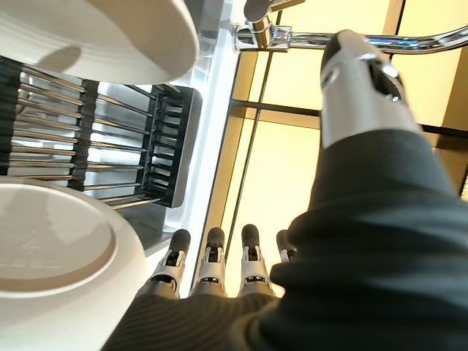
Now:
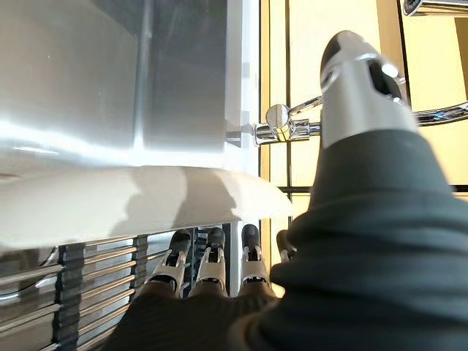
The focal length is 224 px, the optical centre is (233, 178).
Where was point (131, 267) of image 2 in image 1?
[77, 118]
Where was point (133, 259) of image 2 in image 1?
[79, 112]
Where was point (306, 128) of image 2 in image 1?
[287, 37]
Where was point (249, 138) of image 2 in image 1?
[227, 36]
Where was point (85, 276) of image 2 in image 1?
[22, 101]
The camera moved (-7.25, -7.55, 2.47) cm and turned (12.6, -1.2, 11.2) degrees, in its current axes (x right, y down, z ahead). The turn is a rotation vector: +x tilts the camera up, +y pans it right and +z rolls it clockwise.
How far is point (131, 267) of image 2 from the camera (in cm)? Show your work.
In image 1: (77, 118)
Lens distortion: small
With the camera's turn undone = (77, 118) rotated by (-12.6, 1.2, -11.2) degrees = (83, 198)
Disparity in y = 198 - 267 = -69 px
Pixels from centre = 198 - 178 = 20 px
Depth = (focal length · move down - pixels from centre · move ahead) / disparity = (224 · (-7.55) - 20 · 2.47) / (-69) = (-1691.2 - 49.4) / (-69) = -1740.6 / (-69) = 25.2 cm
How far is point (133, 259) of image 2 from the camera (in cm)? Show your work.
In image 1: (79, 112)
Lens distortion: small
With the camera's turn undone = (79, 112) rotated by (-12.6, 1.2, -11.2) degrees = (85, 192)
Disparity in y = 192 - 259 = -67 px
Pixels from centre = 192 - 178 = 14 px
Depth = (focal length · move down - pixels from centre · move ahead) / disparity = (224 · (-7.55) - 14 · 2.47) / (-67) = (-1691.2 - 34.58) / (-67) = -1725.78 / (-67) = 25.8 cm
